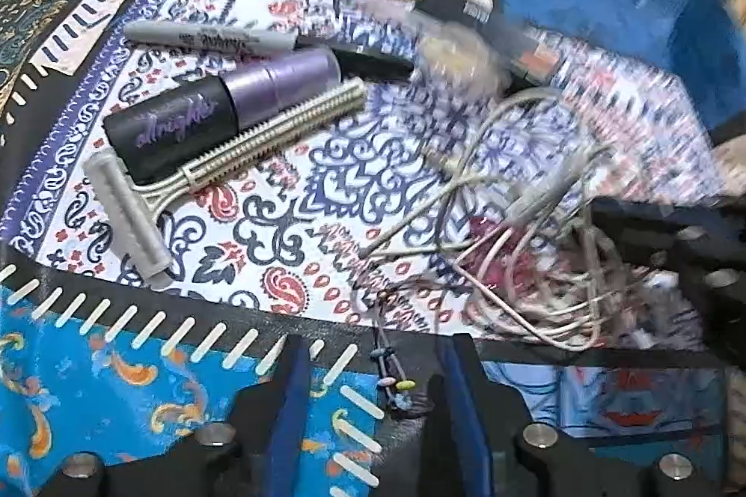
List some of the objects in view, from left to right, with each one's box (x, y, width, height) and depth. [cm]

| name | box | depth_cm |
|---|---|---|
| black and purple bottle | [103, 47, 238, 137] | 13.1 |
| gray marker pen | [123, 20, 175, 35] | 17.7 |
| white cable | [352, 88, 277, 264] | 15.7 |

